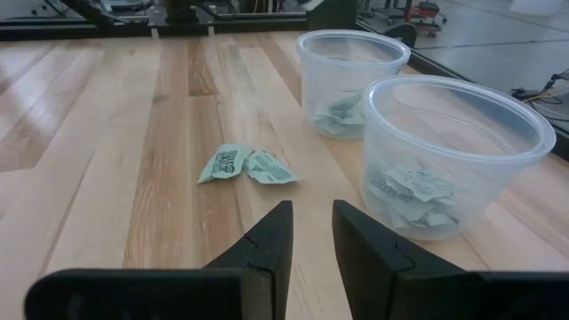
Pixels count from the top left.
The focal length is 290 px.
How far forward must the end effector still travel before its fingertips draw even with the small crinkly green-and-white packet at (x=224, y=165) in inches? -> Estimated 5.8 inches.
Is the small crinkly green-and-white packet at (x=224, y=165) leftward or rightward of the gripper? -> The answer is left.
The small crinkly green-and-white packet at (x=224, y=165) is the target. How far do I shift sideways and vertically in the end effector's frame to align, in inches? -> Go 2.6 inches to the left and 1.5 inches down.
